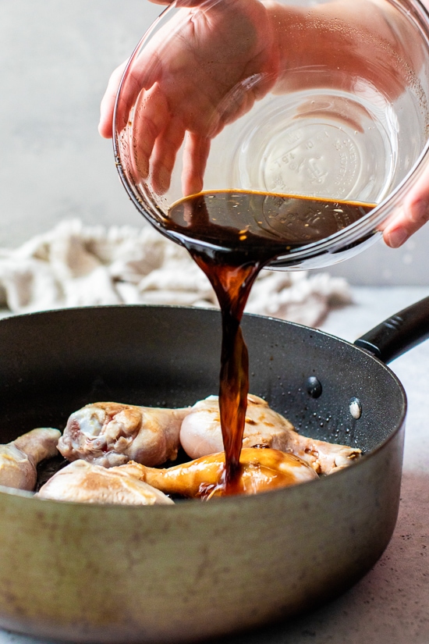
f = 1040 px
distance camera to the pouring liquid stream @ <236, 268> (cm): 58
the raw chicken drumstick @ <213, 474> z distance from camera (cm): 62
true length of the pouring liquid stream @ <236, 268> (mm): 172
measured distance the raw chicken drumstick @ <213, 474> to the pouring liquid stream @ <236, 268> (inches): 5
